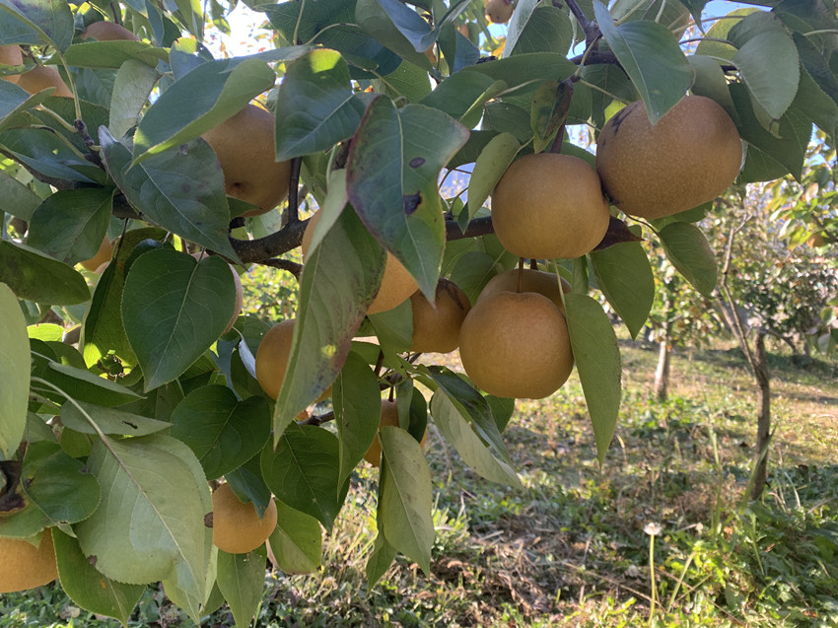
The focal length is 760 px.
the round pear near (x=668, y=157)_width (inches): 3.7
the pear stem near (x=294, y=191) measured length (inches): 2.0
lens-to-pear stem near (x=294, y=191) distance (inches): 22.4
